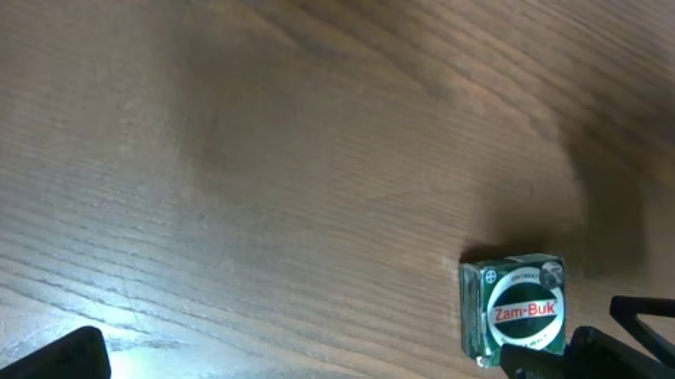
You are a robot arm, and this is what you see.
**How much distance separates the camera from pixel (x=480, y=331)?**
About 0.287m.

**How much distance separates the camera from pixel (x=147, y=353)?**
About 0.253m.

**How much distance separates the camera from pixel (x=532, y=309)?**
About 0.294m.

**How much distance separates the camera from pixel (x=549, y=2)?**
About 0.330m.

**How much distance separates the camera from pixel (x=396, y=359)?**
About 0.298m.

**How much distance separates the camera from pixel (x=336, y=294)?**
About 0.285m.

